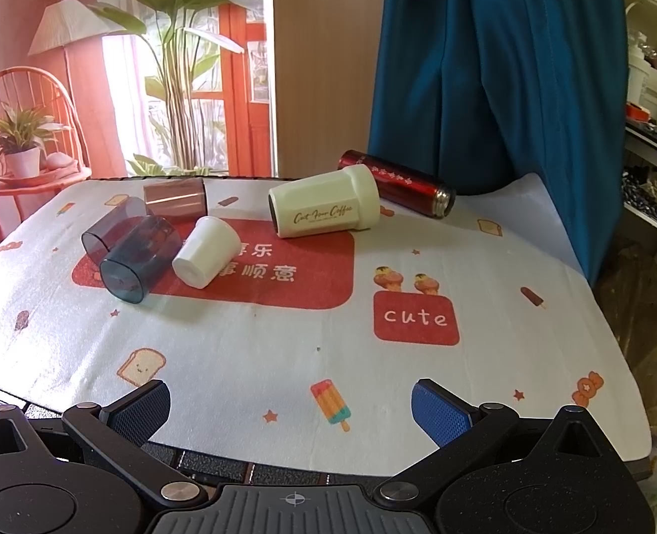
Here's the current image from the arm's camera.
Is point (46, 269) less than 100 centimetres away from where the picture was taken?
yes
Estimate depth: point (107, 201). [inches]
22.8
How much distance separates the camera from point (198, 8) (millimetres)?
611
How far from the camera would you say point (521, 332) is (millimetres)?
372
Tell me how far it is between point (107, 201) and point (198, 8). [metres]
0.452
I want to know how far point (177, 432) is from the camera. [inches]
10.3
